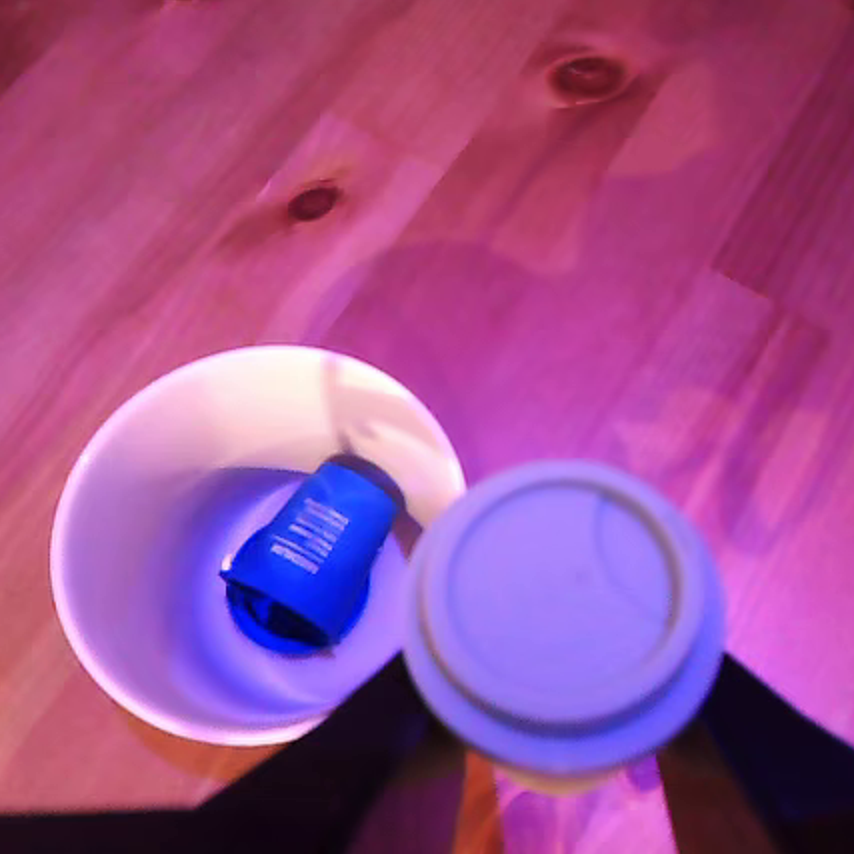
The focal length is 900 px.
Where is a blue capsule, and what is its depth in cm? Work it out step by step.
Location: (313, 551)
Opposite edges: (249, 637), (395, 486)
Span in the image = sqrt((395 - 249)**2 + (637 - 486)**2) = 210 px
Actual span ~ 5.4 cm
Depth = focal length * actual span / span in the image = 900 * 5.4 / 210 = 23.1 cm
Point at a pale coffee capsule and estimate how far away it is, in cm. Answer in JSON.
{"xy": [563, 617], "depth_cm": 8.7}
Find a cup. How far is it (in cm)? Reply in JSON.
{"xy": [133, 467], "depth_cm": 19.4}
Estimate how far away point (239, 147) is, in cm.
30.0
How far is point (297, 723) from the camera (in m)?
0.175
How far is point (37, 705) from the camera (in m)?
0.237
